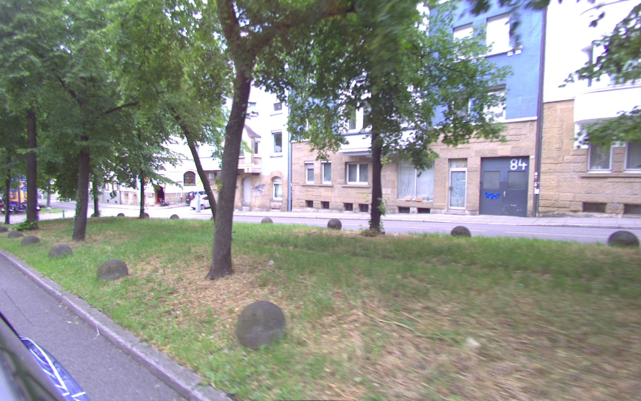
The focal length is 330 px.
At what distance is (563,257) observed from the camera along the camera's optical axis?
5.07 m

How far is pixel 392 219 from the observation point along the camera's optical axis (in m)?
17.1

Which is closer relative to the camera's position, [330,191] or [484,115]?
[484,115]

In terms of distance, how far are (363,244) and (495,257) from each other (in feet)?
9.00

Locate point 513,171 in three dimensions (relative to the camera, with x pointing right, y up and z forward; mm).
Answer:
(9384, 1291, 15797)

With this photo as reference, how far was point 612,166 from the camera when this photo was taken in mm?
13465

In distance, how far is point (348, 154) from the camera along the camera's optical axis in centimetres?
2079

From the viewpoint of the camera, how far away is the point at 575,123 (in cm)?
1401

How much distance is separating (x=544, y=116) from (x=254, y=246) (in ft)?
47.0

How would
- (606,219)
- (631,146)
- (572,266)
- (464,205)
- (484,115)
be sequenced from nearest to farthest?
1. (572,266)
2. (484,115)
3. (606,219)
4. (631,146)
5. (464,205)

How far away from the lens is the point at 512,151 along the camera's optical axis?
15.6 m

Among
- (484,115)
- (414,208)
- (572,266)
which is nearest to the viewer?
(572,266)

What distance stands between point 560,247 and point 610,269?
1.39 meters

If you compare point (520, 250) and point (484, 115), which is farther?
point (484, 115)

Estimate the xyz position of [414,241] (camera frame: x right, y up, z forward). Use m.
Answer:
(2.02, -0.84, 6.81)

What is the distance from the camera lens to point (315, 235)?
8789mm

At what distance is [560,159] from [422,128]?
10.1 m

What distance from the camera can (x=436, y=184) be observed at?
18006 mm

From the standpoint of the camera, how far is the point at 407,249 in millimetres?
6408

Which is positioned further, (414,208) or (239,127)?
(414,208)

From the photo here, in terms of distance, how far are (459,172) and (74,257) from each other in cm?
1652

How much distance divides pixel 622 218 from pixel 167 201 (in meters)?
42.2

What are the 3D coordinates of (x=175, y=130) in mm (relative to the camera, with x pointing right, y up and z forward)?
(-5720, 2715, 13592)
